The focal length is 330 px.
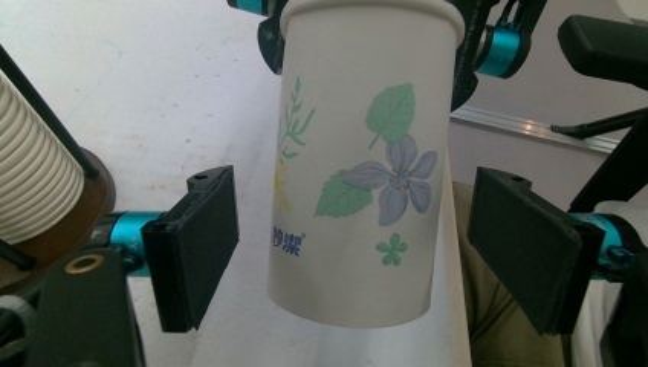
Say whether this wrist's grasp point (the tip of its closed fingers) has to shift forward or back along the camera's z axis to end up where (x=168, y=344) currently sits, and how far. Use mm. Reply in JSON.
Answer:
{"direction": "forward", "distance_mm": 62}

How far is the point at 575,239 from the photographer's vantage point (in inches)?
2.62

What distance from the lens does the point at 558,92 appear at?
1.23 metres

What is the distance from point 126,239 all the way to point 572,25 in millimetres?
391

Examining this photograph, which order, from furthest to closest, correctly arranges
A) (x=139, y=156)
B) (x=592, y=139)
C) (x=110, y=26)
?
(x=592, y=139), (x=110, y=26), (x=139, y=156)

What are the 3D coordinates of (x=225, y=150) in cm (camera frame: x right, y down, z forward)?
(-7.7, -2.6, 25.8)

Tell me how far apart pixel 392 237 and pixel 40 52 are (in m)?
0.39

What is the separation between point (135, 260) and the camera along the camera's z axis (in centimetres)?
7.5

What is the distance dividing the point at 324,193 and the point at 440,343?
15.2 cm

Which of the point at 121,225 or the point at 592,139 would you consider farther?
the point at 592,139

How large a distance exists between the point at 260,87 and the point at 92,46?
0.576ft

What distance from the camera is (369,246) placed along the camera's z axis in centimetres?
8.4

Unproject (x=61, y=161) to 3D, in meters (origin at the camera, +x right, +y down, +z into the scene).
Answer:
(-0.156, -0.013, 0.196)

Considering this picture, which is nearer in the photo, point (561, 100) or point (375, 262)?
point (375, 262)

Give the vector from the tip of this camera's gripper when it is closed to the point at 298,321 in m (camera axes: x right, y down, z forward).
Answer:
(-0.024, 0.071, 0.074)

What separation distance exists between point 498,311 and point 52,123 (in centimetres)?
36.1

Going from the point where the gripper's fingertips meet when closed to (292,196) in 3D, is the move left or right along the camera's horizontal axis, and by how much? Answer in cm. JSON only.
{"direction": "left", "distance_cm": 1.8}

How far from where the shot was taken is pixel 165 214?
75mm

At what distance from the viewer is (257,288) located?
19.7 cm

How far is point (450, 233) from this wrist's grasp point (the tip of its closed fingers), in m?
0.14

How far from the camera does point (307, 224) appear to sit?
8.5 centimetres

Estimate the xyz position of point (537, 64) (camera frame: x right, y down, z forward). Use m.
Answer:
(0.865, -0.481, 1.336)

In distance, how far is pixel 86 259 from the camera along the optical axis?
65 millimetres

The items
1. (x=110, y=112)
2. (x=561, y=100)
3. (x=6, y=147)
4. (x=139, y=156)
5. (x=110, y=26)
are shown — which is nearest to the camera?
(x=6, y=147)

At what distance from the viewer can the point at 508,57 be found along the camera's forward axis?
109mm

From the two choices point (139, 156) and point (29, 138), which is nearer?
point (29, 138)

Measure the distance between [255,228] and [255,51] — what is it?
206mm
